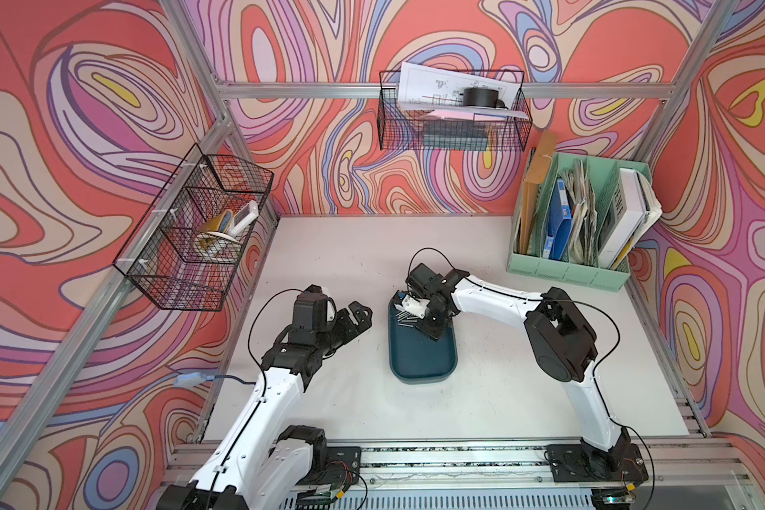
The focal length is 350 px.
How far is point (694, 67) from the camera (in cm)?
85.0
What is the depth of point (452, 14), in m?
0.806
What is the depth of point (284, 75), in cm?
90.2
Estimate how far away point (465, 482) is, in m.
0.738
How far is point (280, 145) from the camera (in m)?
1.049
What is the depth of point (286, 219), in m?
1.252
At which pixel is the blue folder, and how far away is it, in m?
(562, 219), 0.919 m
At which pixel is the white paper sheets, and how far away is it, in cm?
(421, 88), 87.4 cm
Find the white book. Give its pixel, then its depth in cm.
(637, 205), 88.4 cm
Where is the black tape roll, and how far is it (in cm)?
(483, 97), 83.4 cm
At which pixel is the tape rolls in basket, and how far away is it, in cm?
(227, 224), 77.0 cm
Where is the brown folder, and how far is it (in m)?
(540, 163), 0.879 m
